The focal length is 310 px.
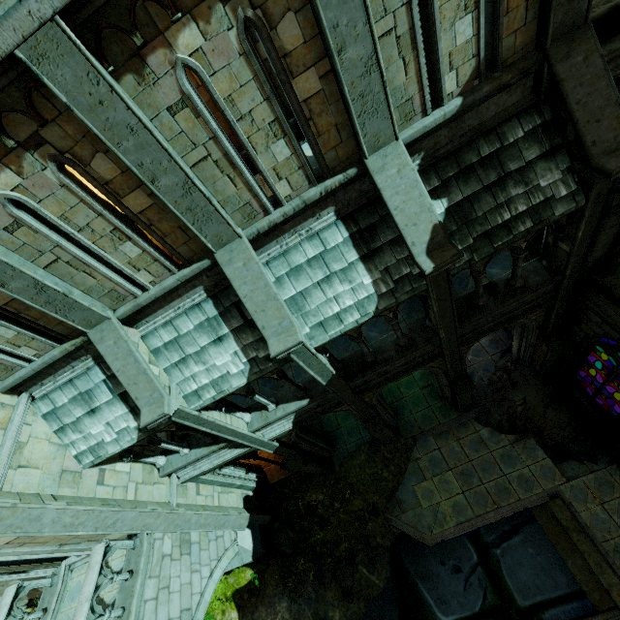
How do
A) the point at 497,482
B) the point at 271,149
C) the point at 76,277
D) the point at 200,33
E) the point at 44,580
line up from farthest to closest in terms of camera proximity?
the point at 497,482, the point at 44,580, the point at 76,277, the point at 271,149, the point at 200,33

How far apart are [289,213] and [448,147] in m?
3.24

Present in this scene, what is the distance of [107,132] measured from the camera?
13.4 feet

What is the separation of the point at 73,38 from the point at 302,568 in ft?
50.9

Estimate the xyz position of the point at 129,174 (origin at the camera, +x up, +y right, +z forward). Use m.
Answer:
(2.07, -2.77, 4.75)

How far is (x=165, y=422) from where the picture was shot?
291 inches

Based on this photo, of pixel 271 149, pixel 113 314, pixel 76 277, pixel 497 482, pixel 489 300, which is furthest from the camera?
pixel 497 482

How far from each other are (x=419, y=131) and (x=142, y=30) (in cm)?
422

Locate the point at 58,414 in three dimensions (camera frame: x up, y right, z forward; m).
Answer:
(-2.52, -6.09, 7.52)

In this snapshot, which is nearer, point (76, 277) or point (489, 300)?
point (76, 277)

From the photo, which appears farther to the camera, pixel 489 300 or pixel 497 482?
pixel 497 482

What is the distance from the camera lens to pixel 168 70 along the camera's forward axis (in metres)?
4.01

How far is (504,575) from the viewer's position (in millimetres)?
9984

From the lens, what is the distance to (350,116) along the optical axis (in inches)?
192

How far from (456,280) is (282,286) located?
6169mm

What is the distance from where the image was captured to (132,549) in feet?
27.9

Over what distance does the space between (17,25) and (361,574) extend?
15945 mm

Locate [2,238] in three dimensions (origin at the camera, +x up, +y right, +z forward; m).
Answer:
(1.12, -4.86, 4.89)

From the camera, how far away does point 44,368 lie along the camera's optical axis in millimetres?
6922

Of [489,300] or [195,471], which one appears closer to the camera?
[489,300]

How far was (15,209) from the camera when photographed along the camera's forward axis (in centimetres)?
464

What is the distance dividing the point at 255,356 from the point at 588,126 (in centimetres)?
722

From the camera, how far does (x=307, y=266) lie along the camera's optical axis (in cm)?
639
